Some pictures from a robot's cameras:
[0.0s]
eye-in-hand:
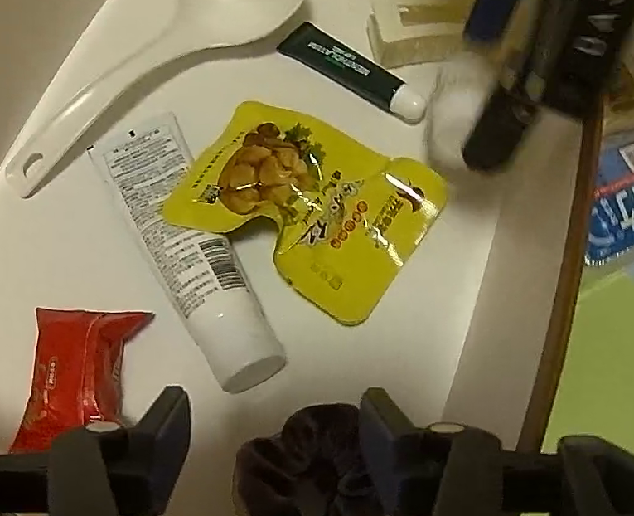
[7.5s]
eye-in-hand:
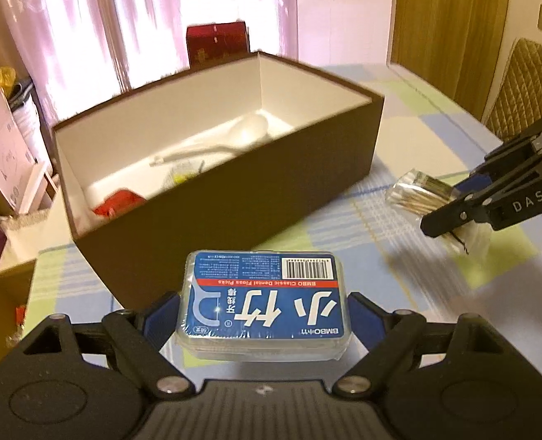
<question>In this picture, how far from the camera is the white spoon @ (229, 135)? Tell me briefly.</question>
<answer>0.454m or so.</answer>
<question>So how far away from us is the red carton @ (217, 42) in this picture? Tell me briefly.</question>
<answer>Looks like 0.458m.</answer>
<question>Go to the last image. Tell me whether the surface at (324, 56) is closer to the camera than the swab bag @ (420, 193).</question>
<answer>Nope.</answer>
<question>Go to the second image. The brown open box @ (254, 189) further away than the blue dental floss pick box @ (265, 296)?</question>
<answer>Yep.</answer>
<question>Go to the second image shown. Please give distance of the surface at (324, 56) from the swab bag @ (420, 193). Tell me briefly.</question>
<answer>I'd say 1.173m.</answer>
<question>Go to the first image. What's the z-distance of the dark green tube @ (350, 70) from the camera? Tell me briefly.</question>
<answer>It's about 0.301m away.</answer>
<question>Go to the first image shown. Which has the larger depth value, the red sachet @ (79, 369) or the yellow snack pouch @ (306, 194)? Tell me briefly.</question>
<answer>The yellow snack pouch is further.</answer>
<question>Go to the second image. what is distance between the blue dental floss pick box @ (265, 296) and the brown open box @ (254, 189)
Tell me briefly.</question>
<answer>Just about 0.145m.</answer>
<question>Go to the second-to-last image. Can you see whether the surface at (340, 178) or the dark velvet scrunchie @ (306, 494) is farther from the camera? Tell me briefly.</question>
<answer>The surface at (340, 178) is more distant.</answer>
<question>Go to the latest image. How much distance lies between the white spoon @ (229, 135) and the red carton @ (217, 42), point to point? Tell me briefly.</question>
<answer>About 0.177m.</answer>
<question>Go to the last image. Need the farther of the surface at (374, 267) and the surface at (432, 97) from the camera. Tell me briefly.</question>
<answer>The farther one is the surface at (432, 97).</answer>
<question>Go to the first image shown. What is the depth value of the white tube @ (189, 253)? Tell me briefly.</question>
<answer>Approximately 0.250m.</answer>
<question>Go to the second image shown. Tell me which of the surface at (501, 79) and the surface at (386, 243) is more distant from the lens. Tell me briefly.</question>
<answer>I'd go with the surface at (501, 79).</answer>
